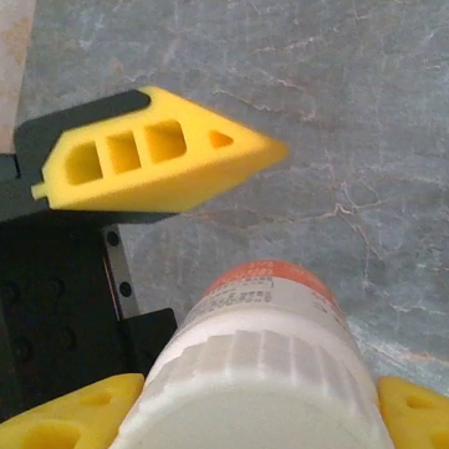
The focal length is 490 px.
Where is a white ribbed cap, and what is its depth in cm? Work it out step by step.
Pixel: (254, 428)
Opposite edges: (120, 427), (384, 427)
Size in pixels = 384 - 120 = 264 px
True size: about 3.6 cm
Distance from the camera = focal length * true size / size in pixels = 490 * 3.6 / 264 = 6.7 cm
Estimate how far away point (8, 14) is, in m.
0.59
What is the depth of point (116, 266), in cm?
17.9
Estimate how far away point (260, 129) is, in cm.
36.5
